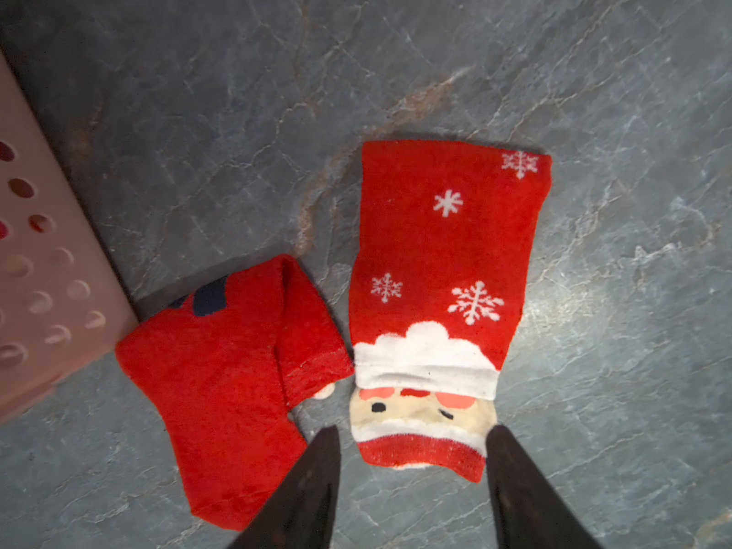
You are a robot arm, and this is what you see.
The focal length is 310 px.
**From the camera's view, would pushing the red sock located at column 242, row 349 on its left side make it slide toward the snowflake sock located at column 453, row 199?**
yes

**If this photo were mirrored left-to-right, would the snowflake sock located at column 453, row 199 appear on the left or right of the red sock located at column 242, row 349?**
left

